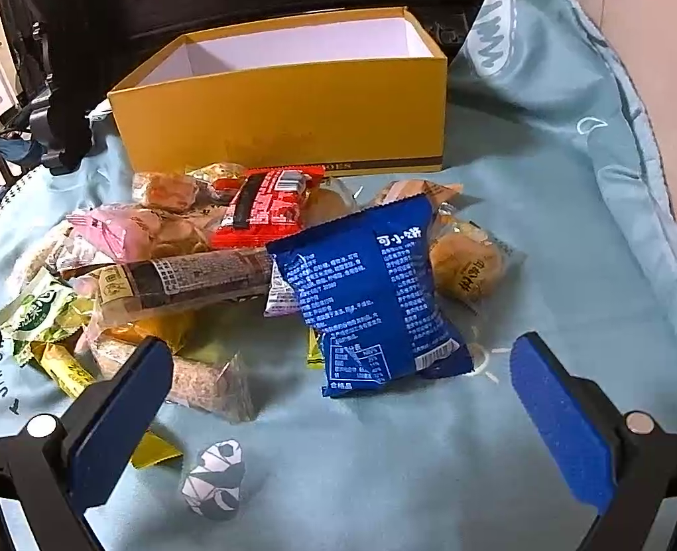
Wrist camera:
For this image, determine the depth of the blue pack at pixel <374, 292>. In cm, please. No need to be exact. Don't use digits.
Twenty-one centimetres.
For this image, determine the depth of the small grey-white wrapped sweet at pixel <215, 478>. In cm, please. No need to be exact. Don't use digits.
Twenty centimetres.
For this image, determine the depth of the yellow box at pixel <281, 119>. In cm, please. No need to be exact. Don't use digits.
Thirty-four centimetres.
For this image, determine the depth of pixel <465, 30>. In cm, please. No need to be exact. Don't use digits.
Fifty-one centimetres.
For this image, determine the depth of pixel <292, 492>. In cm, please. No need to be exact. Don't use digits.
Twenty centimetres.
